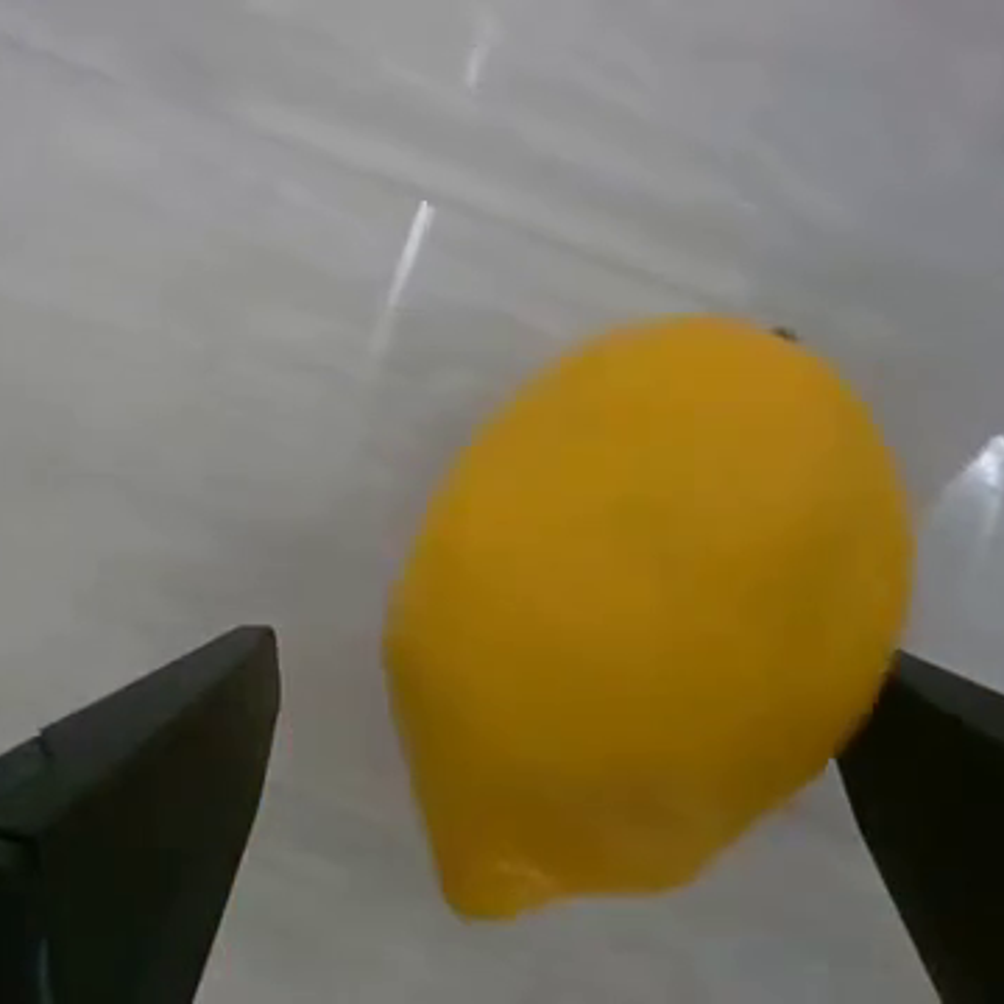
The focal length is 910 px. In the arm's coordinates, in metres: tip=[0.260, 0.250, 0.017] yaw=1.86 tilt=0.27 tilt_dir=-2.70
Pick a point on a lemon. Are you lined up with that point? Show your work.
Lemon: at (653, 601)
Going straight down, the gripper lands at: (564, 660)
Gap right in the image ≈ 0.007 m
Gap up in the image ≈ 0.012 m
Image right, in the arm's axes = (cos(yaw), sin(yaw)) = (cos(1.86), sin(1.86)) = (-0.285, 0.958)
Image up, in the arm's axes = (-sin(yaw), cos(yaw)) = (-0.958, -0.285)
Move = gap right × image right + gap up × image up = 0.007 × (-0.285, 0.958) + 0.012 × (-0.958, -0.285) = (-0.013, 0.003) m
Target = tip + move = (0.260, 0.250) + (-0.013, 0.003) = (0.247, 0.253) m
Length of the move = √((-0.013)² + 0.003²) = 0.013 m
Lined up (within 0.02 m)? 0.013 < 0.02, so yes
